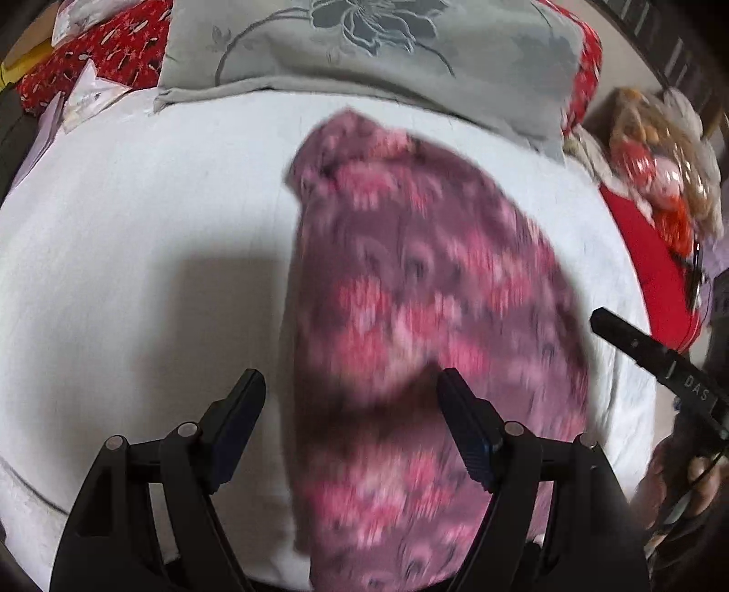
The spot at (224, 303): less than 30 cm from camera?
yes
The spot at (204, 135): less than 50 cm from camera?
yes
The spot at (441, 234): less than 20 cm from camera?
yes
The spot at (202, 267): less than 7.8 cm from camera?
no
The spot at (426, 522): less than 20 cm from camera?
yes
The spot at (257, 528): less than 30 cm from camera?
yes
